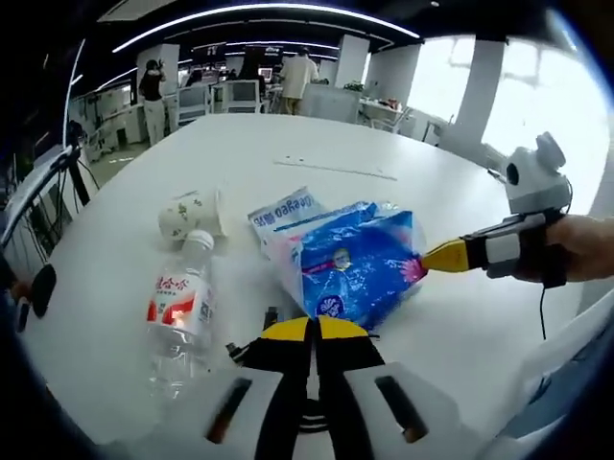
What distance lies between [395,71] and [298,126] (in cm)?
496.0

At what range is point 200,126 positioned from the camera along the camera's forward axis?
0.646m

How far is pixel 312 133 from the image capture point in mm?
649

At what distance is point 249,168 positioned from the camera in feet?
1.300

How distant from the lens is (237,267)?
0.215 meters

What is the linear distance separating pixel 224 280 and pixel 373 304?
0.155 meters

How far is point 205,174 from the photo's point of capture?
1.175 ft

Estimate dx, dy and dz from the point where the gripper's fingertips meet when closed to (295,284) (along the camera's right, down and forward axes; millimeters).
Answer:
(-9, -14, 1)

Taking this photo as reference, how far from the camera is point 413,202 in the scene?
15.31 inches

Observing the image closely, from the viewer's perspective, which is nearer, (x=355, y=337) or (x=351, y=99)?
(x=355, y=337)

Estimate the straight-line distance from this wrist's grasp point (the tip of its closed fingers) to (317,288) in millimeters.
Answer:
12

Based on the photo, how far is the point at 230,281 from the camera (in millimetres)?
201

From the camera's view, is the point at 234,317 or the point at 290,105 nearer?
the point at 234,317

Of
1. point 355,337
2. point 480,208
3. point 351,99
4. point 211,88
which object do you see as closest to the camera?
point 355,337

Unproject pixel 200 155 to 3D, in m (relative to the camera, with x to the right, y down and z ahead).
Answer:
(-0.281, -0.180, 0.427)

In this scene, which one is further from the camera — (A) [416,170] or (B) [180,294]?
(A) [416,170]

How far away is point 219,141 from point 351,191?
41.8 cm

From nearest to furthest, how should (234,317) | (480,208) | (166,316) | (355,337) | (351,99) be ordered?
1. (355,337)
2. (166,316)
3. (234,317)
4. (480,208)
5. (351,99)

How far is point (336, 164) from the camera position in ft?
1.531

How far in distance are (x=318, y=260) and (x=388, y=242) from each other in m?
0.073

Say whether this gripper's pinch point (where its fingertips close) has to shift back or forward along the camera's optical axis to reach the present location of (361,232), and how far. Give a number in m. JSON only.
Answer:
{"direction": "forward", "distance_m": 0.041}

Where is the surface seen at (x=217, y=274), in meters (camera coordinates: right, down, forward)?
(-0.107, 0.052, 0.203)

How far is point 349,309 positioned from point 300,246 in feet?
0.181

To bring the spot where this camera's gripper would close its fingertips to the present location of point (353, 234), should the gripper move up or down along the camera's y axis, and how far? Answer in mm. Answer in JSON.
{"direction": "up", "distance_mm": 45}

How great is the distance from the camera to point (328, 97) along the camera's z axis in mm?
1345

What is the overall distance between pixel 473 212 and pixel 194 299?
61.6 centimetres

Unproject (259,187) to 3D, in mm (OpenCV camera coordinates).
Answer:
(-96, -71, 345)
